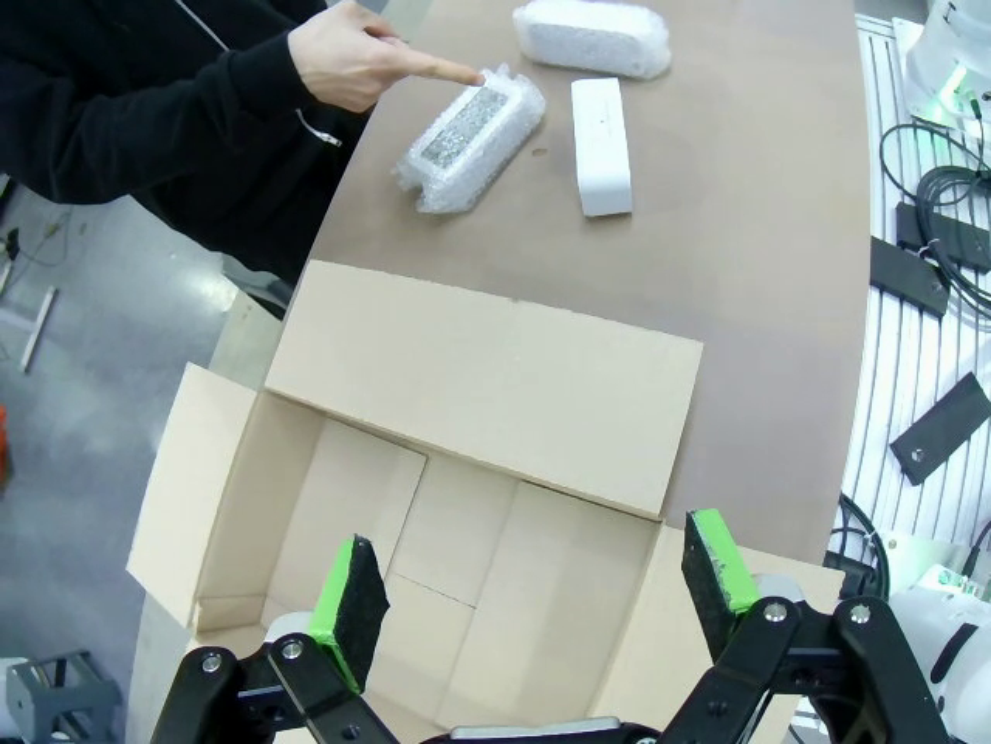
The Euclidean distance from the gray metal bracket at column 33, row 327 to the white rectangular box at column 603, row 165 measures three hundred twenty-one centimetres.
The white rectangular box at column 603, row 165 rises seven centimetres from the tabletop.
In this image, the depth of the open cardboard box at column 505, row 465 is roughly thirty-nine centimetres.
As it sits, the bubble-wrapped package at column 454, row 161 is five centimetres tall.
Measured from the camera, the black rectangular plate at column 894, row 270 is fifty-five centimetres away.
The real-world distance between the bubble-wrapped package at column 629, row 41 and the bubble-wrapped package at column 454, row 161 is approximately twenty-three centimetres.
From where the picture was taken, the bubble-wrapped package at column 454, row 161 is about fifty-four centimetres away.
